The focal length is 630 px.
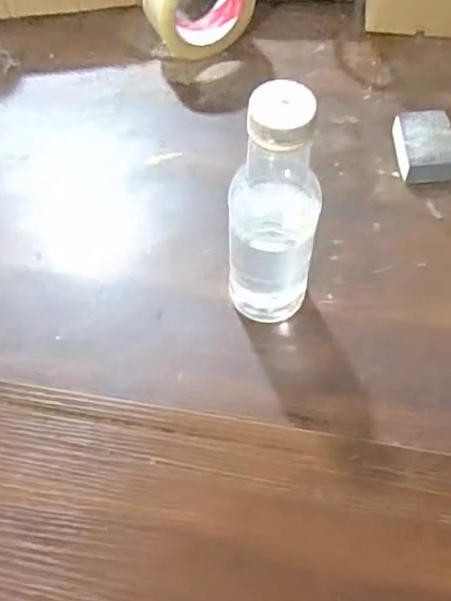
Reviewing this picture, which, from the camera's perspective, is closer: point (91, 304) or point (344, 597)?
point (344, 597)

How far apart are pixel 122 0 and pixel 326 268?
1.256ft

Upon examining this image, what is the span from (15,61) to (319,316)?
0.42m

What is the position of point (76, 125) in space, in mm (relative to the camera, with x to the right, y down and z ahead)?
(-147, -172, 631)

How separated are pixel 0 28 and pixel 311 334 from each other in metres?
0.48

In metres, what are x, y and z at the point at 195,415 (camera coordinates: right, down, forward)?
(-0.023, 0.088, 0.476)

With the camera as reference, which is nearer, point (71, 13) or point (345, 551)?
point (345, 551)

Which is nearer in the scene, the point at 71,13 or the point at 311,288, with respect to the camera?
the point at 311,288

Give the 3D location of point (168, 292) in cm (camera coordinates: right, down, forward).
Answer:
(-4.9, -0.7, 53.8)

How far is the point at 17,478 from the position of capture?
43.5cm

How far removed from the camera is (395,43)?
2.259 feet

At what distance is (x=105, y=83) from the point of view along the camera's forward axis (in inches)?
26.09

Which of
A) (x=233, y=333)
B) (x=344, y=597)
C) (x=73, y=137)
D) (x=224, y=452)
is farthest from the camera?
(x=73, y=137)

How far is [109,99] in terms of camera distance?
0.65m

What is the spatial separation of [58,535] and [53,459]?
0.05 m

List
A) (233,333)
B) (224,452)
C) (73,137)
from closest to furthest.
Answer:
(224,452) < (233,333) < (73,137)

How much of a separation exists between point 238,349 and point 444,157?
0.874 feet

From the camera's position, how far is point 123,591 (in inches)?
15.81

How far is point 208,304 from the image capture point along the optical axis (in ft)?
1.75

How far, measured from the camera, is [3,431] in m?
0.46

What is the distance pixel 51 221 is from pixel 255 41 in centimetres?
30.3

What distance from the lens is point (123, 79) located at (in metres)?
0.67

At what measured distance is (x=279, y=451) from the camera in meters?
0.45
